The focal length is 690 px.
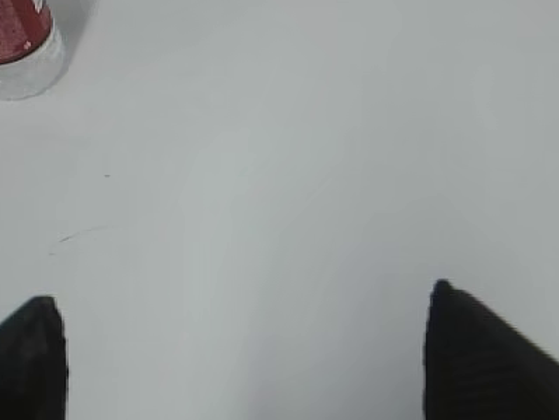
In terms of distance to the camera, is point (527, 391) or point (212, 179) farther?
point (212, 179)

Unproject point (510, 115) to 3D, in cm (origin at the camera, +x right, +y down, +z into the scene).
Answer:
(14.0, -5.8, 42.5)

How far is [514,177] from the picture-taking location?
40.1 centimetres

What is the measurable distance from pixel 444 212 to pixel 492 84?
0.102 metres

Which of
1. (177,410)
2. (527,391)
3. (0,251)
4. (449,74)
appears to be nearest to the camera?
(527,391)

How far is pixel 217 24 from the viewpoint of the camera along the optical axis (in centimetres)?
47.2

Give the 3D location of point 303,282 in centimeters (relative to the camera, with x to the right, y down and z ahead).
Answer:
(1.3, 3.8, 36.8)

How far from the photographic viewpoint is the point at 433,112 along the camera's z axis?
427mm

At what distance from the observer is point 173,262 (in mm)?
375

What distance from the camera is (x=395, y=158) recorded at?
1.342ft

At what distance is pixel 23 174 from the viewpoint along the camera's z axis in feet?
1.335

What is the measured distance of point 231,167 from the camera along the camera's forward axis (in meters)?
0.408

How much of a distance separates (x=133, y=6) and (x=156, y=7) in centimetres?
1.6

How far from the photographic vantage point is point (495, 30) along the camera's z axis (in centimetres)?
46.3

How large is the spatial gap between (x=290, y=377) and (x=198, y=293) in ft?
0.218

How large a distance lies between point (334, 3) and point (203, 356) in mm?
267

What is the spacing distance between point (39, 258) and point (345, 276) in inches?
6.62

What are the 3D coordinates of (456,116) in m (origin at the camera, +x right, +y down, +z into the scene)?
(0.108, -0.057, 0.425)

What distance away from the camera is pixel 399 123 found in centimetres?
42.3

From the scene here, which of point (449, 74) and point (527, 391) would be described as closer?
point (527, 391)

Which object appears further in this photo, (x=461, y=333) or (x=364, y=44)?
(x=364, y=44)

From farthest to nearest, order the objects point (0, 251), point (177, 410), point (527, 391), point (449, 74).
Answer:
point (449, 74)
point (0, 251)
point (177, 410)
point (527, 391)

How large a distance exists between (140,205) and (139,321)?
0.072 m
